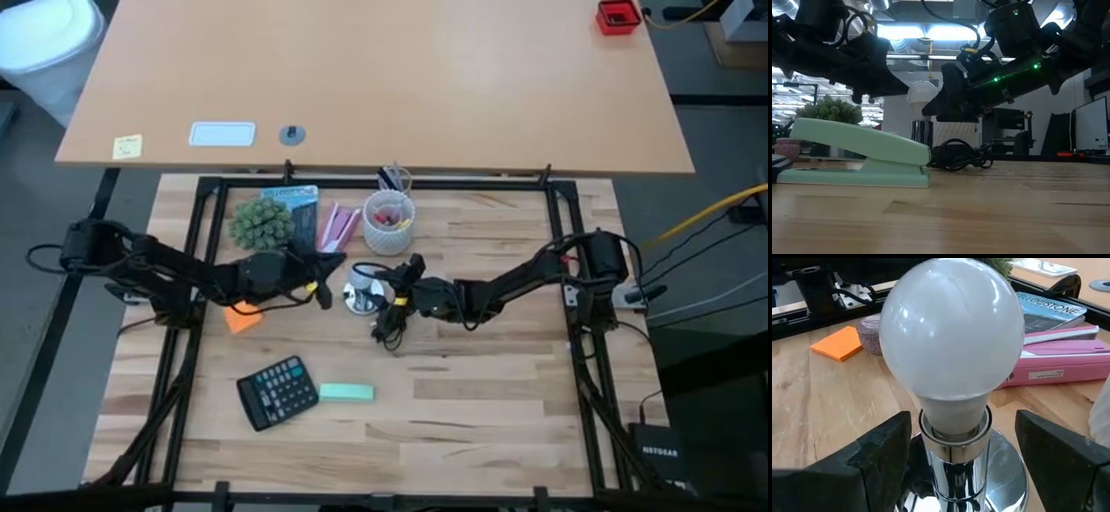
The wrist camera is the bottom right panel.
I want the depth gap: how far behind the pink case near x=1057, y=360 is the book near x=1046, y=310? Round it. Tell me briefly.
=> Something like 13 centimetres.
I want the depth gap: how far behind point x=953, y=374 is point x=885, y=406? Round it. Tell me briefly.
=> Something like 19 centimetres.
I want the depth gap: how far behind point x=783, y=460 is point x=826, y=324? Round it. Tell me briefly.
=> Something like 21 centimetres.
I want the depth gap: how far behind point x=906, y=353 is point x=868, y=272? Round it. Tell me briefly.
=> Something like 7 centimetres.
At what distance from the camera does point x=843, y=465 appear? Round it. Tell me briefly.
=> 6 centimetres from the camera.
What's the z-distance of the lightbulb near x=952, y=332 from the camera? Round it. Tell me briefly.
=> About 6 centimetres.
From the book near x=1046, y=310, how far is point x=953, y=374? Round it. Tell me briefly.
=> About 37 centimetres, straight-line.
